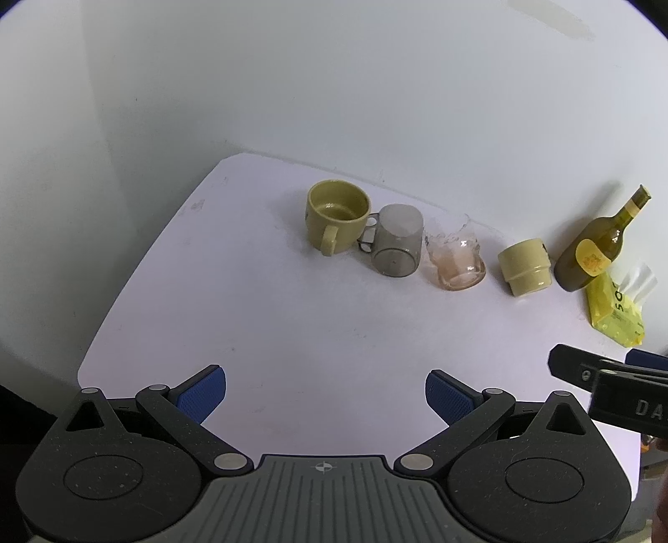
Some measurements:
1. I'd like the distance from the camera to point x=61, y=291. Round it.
58 cm.
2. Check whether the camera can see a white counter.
Yep.
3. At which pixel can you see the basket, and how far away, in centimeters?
I don't see any basket in this image.
